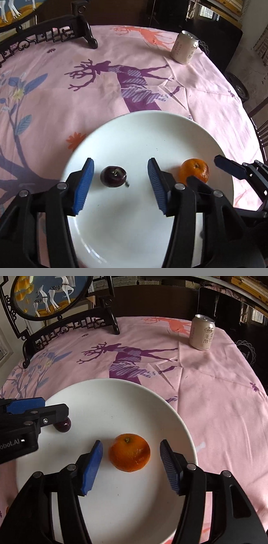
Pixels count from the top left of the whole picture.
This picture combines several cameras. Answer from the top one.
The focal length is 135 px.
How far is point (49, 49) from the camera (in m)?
0.30
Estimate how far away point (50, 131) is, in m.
0.19
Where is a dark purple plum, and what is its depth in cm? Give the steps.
Pixel: (114, 176)
Edges: (100, 178), (127, 175)
Size in pixels = √((127 − 100)² + (178 − 175)²) = 27 px
Real size ≈ 3.1 cm
Depth = focal length × real size / size in pixels = 135 × 3.1 / 27 = 15.5 cm
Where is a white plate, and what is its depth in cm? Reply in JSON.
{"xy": [142, 127], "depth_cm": 18.8}
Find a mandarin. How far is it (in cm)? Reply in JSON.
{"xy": [194, 170], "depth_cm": 14.9}
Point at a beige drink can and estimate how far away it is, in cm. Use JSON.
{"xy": [184, 47], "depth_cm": 28.6}
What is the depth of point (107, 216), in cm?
14.2
